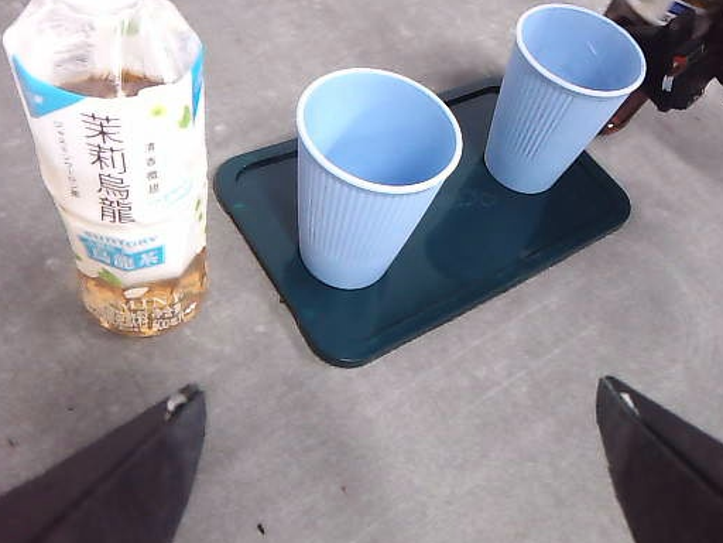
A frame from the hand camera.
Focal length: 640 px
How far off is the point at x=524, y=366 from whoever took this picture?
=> 38.5 centimeters
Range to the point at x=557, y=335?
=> 40.2 centimeters
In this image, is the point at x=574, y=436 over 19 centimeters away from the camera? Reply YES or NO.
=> YES
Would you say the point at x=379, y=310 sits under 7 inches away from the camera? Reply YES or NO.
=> NO
